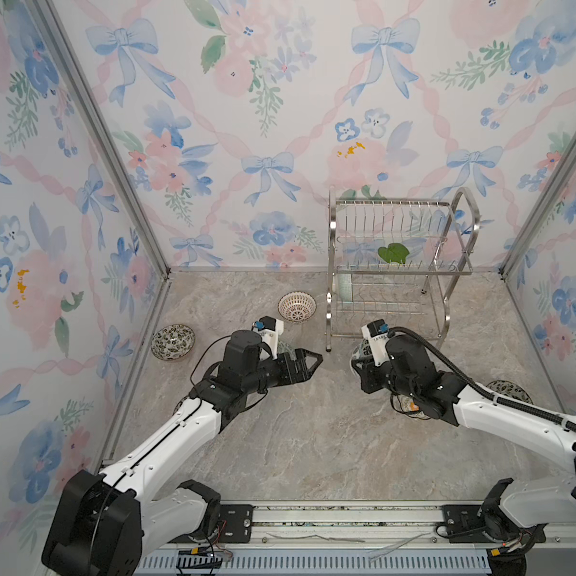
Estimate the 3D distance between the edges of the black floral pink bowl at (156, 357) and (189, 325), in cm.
12.2
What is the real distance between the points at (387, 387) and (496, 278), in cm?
73.6
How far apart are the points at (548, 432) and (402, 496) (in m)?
0.42
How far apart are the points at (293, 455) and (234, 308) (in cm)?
49.1
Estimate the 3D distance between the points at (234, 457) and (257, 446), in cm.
5.6
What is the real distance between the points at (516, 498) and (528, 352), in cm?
52.8
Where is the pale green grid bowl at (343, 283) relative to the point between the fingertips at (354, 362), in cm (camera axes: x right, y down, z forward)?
-0.9, -19.8, 18.4
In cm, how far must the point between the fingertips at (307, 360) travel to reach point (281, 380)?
10.5
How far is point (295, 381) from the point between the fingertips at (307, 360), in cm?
10.5
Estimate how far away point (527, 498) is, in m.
0.59
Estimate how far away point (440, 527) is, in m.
0.76
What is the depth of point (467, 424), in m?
0.58
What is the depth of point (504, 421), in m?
0.53
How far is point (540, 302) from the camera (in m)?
1.09
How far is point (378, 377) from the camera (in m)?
0.74
